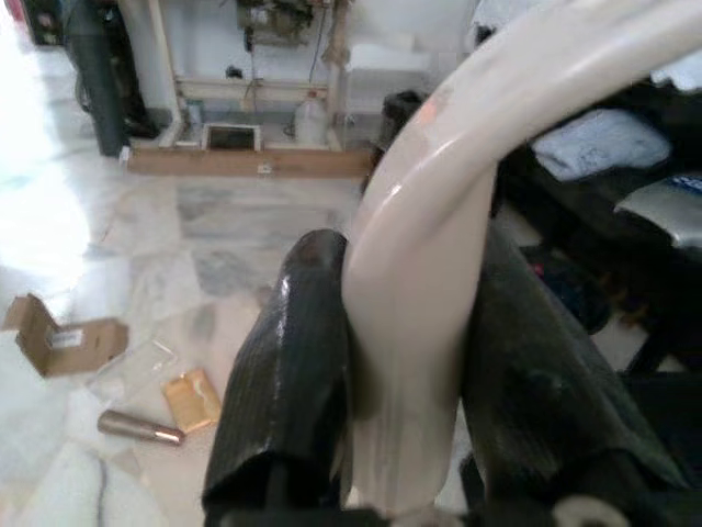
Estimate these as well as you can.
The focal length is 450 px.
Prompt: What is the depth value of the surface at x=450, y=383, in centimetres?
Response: Approximately 7.2 centimetres.

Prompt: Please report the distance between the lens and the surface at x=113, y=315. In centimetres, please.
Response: Approximately 109.8 centimetres.

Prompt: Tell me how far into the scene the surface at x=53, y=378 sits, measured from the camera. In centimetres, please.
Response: Approximately 93.2 centimetres.

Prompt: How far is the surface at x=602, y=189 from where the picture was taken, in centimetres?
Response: Approximately 86.0 centimetres.

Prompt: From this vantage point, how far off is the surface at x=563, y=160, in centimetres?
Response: Approximately 93.7 centimetres.

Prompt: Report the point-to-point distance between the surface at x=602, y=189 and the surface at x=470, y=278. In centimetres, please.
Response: Approximately 93.7 centimetres.

